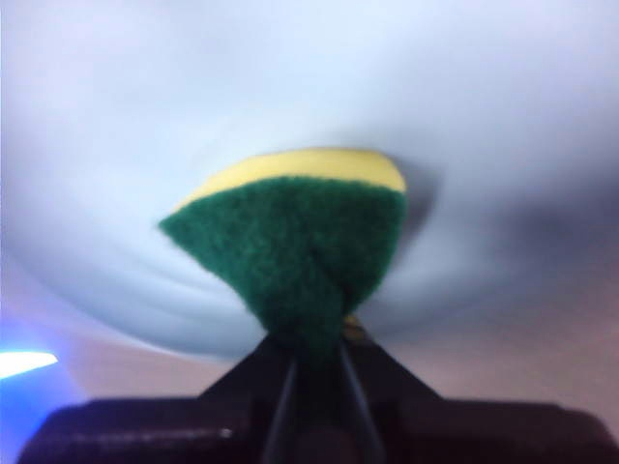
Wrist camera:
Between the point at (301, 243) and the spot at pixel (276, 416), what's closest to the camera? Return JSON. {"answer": "spot at pixel (276, 416)"}
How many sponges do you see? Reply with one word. One
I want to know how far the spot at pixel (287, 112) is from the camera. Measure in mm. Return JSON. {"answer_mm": 148}
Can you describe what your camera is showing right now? My dark gripper is holding a green and yellow sponge against a pale, rounded dish.
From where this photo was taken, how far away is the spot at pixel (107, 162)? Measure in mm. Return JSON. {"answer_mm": 164}
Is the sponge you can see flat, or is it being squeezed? Squeezed at one end
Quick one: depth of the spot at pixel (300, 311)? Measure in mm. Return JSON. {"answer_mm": 106}
